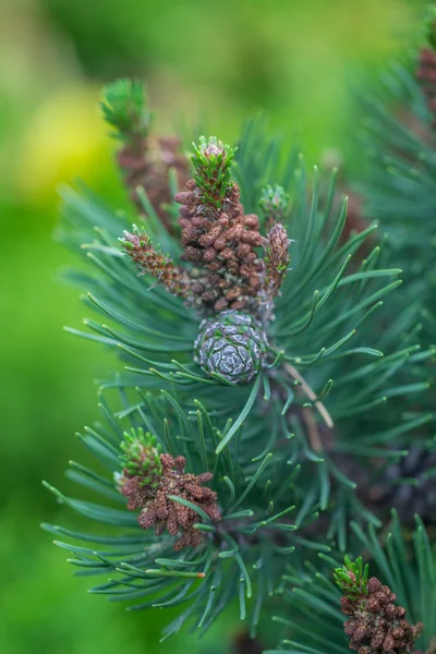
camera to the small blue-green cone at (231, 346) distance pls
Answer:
0.286 m
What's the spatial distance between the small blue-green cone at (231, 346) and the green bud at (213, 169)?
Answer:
0.047 m
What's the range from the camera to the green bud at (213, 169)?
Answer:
0.271 m
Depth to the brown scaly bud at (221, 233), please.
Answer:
0.280 m
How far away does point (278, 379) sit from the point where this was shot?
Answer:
0.307 m
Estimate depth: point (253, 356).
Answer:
0.290 m
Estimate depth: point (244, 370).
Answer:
0.288 m
